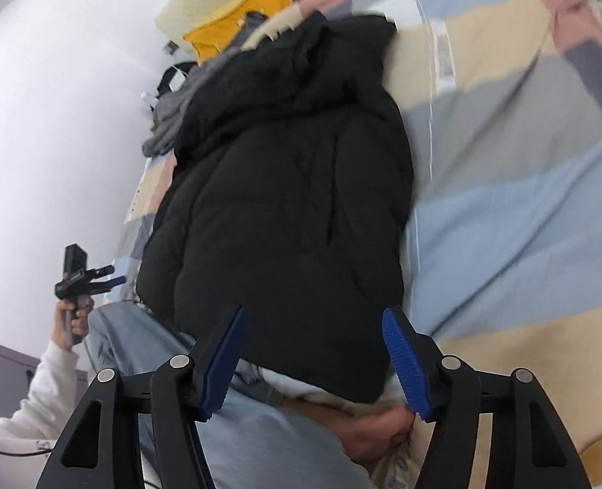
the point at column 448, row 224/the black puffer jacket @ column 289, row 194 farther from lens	the black puffer jacket @ column 289, row 194
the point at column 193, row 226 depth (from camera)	34.6 cm
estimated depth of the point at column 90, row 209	120.6 cm
